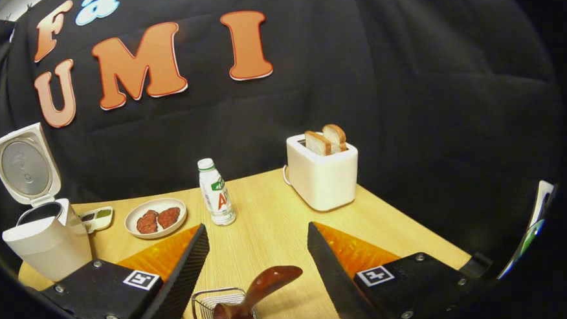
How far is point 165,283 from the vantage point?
69 mm

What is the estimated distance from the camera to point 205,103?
0.70 metres

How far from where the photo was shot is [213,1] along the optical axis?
21.80 inches

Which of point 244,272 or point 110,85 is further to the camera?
point 110,85

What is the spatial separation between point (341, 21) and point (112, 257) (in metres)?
1.32

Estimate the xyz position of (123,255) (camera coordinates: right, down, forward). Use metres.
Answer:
(-0.384, 0.300, 0.358)

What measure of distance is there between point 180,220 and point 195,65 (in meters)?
0.60

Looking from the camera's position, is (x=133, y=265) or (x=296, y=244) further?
(x=296, y=244)

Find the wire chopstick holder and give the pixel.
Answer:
(226,318)

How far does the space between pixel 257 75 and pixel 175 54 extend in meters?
0.33

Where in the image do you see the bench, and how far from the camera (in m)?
(265, 221), 0.491 m

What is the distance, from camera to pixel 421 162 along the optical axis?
773 millimetres

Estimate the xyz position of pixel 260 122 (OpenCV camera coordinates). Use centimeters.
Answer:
(-9.0, -16.5, 80.6)

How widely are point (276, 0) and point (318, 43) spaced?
0.28 meters

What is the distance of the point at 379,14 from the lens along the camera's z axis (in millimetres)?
664

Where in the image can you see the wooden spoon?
(252, 297)

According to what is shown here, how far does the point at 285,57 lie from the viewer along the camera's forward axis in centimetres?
74.1

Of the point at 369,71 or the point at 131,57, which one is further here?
the point at 369,71

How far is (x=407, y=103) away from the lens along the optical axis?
2.504 feet

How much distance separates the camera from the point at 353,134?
979mm
